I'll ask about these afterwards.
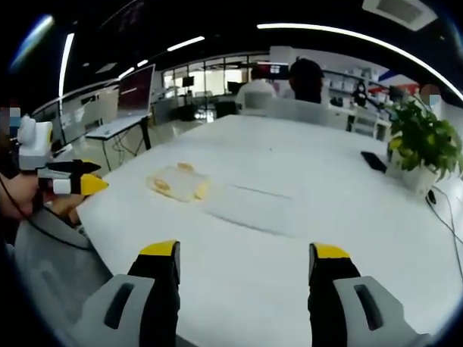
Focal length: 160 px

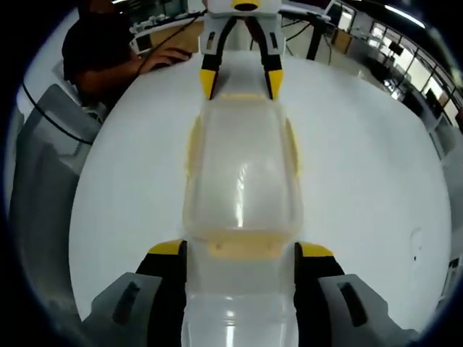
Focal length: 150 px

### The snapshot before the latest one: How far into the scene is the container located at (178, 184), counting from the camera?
0.40 m

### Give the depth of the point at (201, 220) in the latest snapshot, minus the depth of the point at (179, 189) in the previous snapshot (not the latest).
-0.25 m

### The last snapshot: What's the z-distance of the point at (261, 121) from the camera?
0.18 m

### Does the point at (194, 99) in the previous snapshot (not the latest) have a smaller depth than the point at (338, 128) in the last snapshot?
no

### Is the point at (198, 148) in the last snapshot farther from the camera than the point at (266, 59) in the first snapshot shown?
no

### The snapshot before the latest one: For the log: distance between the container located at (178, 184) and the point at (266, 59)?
5.90 m

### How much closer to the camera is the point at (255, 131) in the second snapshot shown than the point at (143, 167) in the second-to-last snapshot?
0.33 m

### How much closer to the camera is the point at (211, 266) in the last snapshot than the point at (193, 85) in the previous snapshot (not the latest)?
4.15 m

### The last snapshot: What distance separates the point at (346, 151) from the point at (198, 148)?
0.19 m

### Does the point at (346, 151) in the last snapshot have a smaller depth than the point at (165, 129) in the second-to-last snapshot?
yes

